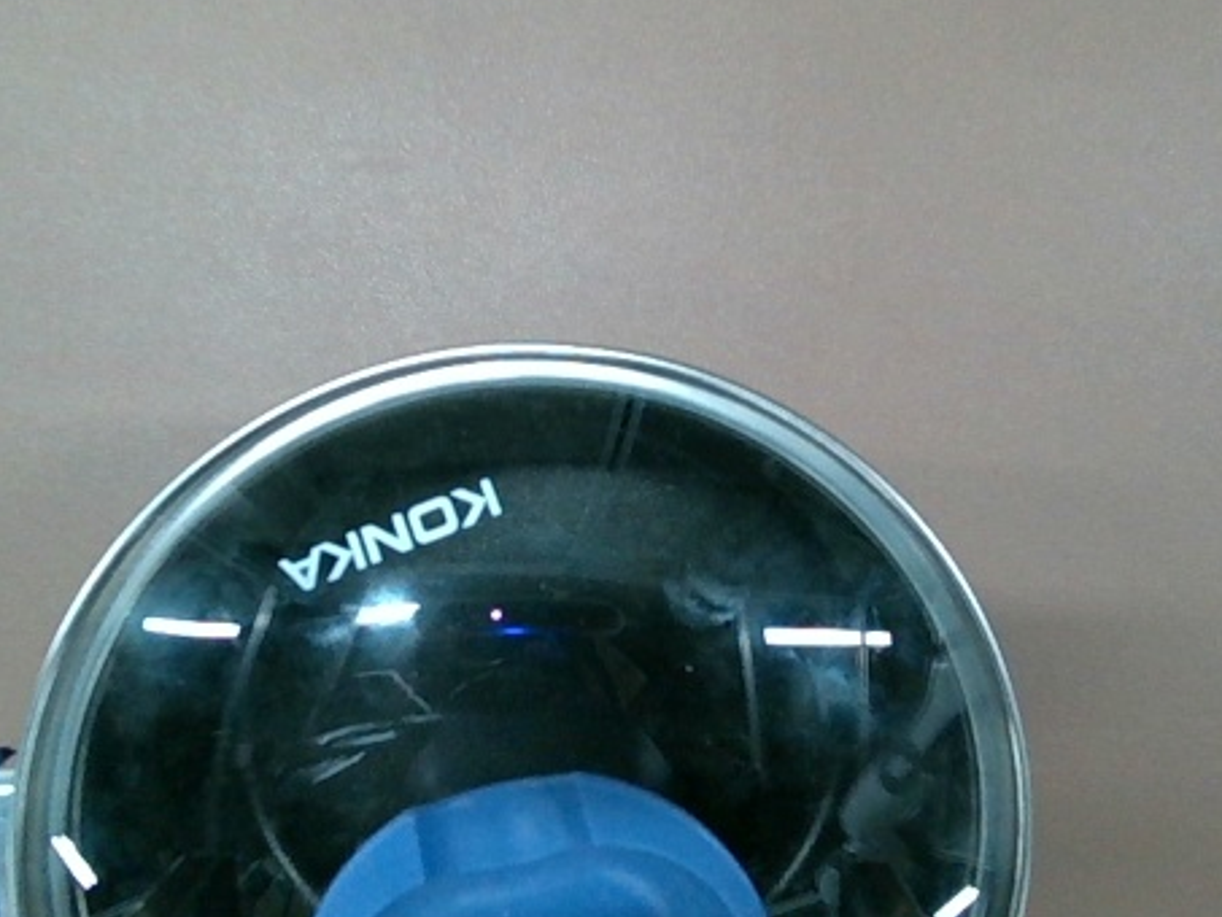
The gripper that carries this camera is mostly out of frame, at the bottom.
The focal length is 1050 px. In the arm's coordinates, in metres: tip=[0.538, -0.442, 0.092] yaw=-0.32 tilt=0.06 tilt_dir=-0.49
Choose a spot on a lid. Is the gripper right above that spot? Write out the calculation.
Lid: at (476, 567)
Going straight down, the gripper lands at: (541, 881)
Gap right in the picture ≈ -0.009 m
Gap up in the picture ≈ 0.049 m
Picture right, in the arm's axes = (cos(yaw), sin(yaw)) = (cos(-0.32), sin(-0.32)) = (0.949, -0.315)
Picture up, in the arm's axes = (-sin(yaw), cos(yaw)) = (0.315, 0.949)
Move = gap right × picture right + gap up × picture up = -0.009 × (0.949, -0.315) + 0.049 × (0.315, 0.949) = (0.007, 0.049) m
New position = tip + move = (0.538, -0.442) + (0.007, 0.049) = (0.545, -0.393) m
Length of the move = √(0.007² + 0.049²) = 0.049 m
Lined up (within 0.02 m)? 0.049 ≥ 0.02, so no
